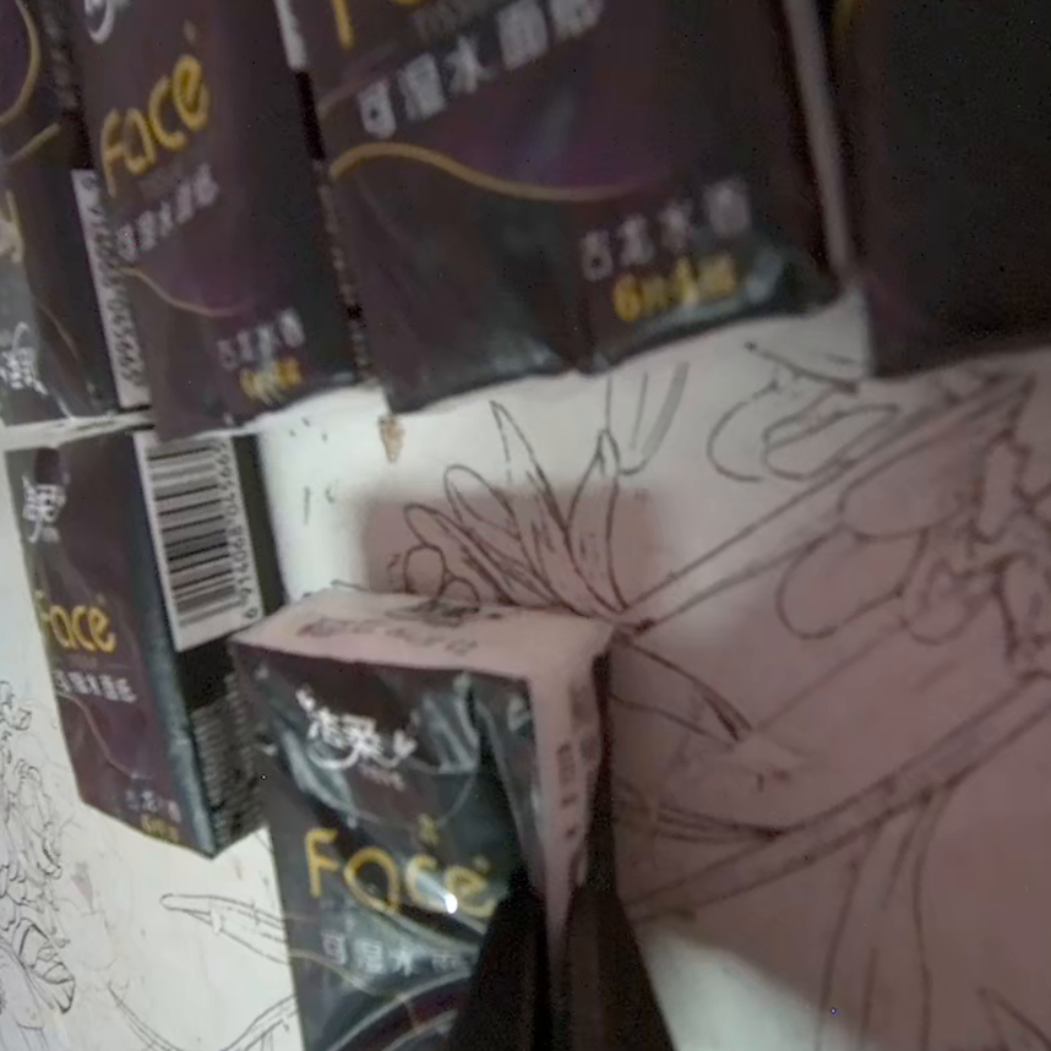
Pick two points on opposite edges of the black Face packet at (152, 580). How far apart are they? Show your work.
Actual span ≈ 5.9 cm
Endpoints: (126, 433), (200, 850)
Span in pixels = √((200 - 126)² + (850 - 433)²) = 424 px
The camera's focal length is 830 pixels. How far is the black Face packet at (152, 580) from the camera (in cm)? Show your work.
Distance = focal length × actual span / span in pixels = 830 × 5.9 / 424 = 11.5 cm
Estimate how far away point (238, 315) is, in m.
0.09
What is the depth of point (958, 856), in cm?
7.8
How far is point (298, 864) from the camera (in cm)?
10.2
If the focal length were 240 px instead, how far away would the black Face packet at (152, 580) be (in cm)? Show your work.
Distance = focal length × actual span / span in pixels = 240 × 5.9 / 424 = 3.3 cm
